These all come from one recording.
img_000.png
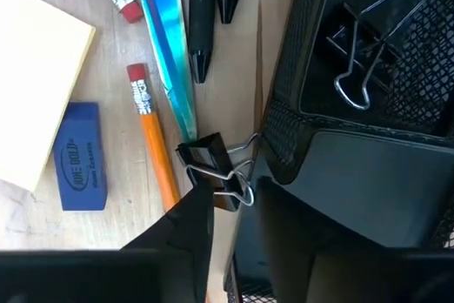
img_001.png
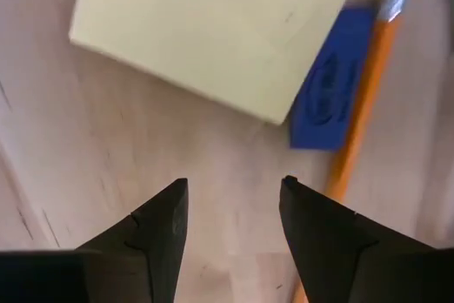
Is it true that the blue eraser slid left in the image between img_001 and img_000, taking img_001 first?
Yes
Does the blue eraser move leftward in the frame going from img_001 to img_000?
Yes
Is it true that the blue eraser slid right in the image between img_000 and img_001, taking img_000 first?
Yes
